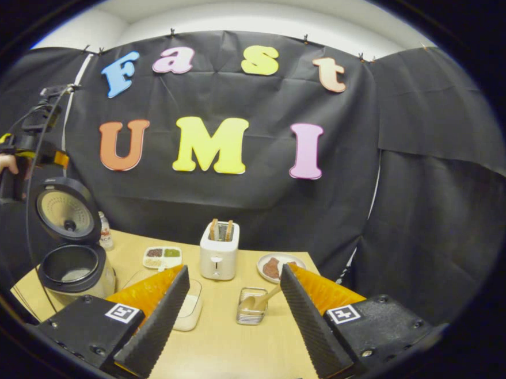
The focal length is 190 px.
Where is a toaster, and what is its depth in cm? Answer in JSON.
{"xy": [219, 250], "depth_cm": 56.7}
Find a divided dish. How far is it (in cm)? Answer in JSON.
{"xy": [162, 255], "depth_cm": 70.8}
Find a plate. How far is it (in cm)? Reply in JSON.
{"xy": [282, 260], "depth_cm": 73.2}
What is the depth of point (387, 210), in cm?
69.5
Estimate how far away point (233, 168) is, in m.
0.875
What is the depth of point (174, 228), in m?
0.931
